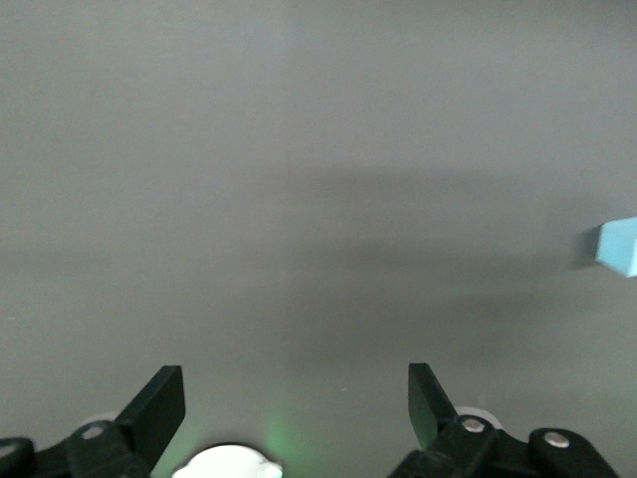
### Find the blue block and give the pixel.
column 619, row 246

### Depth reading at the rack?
I don't see the rack anywhere in the frame.

### Estimate the extra distance from the camera to pixel column 274, row 396 compared with pixel column 252, row 85.
18.1 cm

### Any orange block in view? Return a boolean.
false

### Can you tell how far pixel column 380, row 273 is from the camera?
56.7 cm

